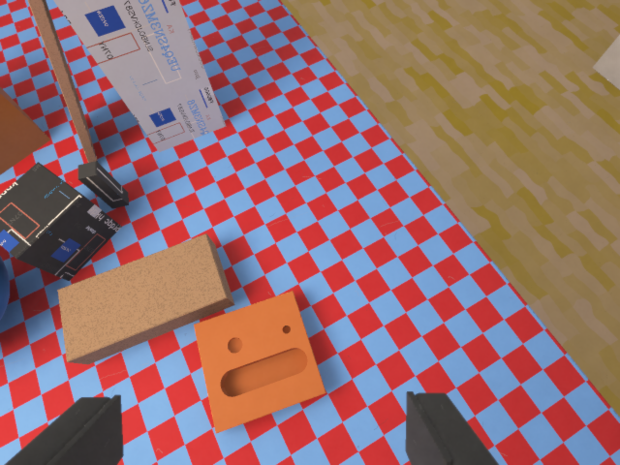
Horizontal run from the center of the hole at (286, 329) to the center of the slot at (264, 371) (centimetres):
3.3cm
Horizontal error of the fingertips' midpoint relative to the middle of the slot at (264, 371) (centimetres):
3.4cm
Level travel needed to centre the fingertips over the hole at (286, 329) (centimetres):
5.1cm
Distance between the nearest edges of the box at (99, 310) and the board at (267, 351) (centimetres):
0.6cm
